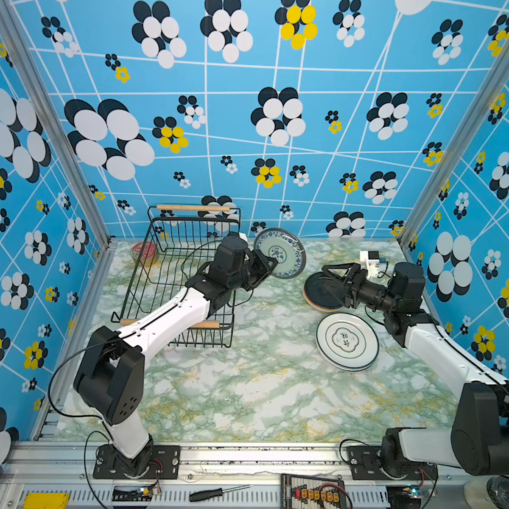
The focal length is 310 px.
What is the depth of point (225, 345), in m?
0.930
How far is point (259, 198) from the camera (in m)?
1.114
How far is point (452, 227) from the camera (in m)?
0.992
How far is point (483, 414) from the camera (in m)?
0.423
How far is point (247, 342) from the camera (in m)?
0.953
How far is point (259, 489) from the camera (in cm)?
72.4
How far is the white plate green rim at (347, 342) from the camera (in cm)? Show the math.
Endpoints: (316, 342), (378, 342)
Real span ≈ 18.4 cm
Span in the image = 378 - 316 = 62 px
Depth = focal length × real span / span in the image = 310 × 18.4 / 62 = 92.0 cm
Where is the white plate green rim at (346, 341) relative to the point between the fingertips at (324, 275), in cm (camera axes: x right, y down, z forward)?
9.4, 19.7, 10.5
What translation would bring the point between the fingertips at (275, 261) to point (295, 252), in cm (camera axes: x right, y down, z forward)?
5.7, -2.6, 2.7
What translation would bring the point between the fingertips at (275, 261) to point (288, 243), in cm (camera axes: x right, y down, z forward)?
3.8, -4.9, 2.8
